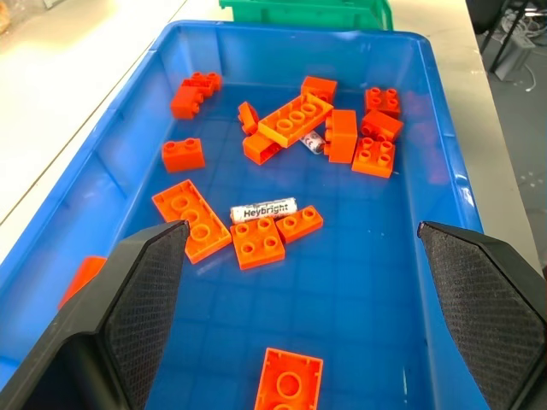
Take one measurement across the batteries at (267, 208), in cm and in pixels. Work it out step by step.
Real size: about 4.5 cm
Opposite edges: (231, 215), (296, 204)
Size in pixels = sqrt((296 - 231)^2 + (215 - 204)^2) = 66 px
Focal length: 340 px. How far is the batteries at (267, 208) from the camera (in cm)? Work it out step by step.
Depth = focal length * real size / size in pixels = 340 * 4.5 / 66 = 23.2 cm
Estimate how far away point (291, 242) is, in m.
0.229
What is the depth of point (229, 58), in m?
0.320
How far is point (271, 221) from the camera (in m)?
0.227
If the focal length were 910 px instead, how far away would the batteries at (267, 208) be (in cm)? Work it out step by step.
Depth = focal length * real size / size in pixels = 910 * 4.5 / 66 = 62.0 cm
